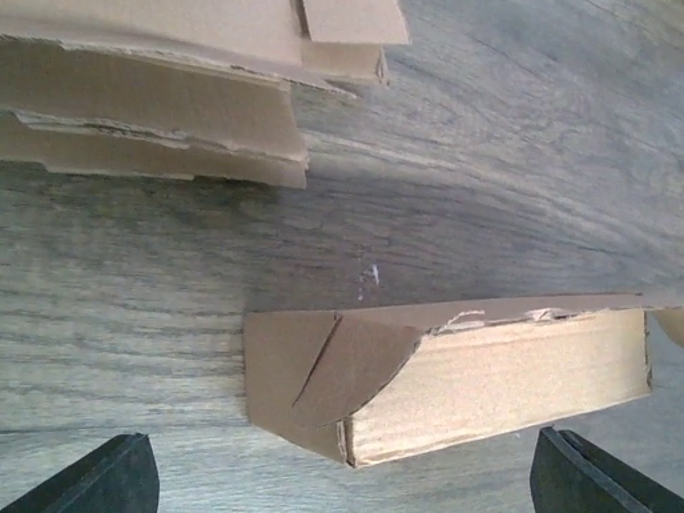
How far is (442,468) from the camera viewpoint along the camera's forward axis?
0.296 metres

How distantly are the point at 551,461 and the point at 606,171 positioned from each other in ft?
1.340

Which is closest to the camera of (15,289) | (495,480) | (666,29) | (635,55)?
(15,289)

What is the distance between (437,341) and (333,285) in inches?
3.98

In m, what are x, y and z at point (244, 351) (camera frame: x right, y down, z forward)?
(-0.046, 0.045, 0.246)

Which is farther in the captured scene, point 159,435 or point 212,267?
point 212,267

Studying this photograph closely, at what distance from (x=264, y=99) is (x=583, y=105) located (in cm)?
30.0

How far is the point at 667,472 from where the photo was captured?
1.323 ft

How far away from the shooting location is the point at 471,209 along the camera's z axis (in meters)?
0.347

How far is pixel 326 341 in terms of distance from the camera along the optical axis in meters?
0.171

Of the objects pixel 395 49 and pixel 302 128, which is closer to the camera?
pixel 302 128

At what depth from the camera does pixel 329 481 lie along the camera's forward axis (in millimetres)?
260

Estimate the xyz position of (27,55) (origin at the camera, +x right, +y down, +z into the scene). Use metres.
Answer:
(-0.124, -0.079, 0.206)

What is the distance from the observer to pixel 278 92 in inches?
10.75

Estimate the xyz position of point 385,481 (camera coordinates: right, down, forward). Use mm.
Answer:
(23, 121, 276)

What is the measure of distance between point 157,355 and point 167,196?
0.242 feet

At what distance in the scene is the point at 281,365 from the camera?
20.4 centimetres

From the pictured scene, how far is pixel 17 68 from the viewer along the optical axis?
7.79 inches

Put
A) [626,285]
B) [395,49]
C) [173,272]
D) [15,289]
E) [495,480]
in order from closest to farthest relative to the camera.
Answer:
1. [15,289]
2. [173,272]
3. [495,480]
4. [395,49]
5. [626,285]

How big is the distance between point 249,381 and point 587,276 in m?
0.282

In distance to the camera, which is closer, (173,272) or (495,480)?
(173,272)

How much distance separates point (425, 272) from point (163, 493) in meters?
0.184

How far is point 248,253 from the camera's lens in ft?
0.856
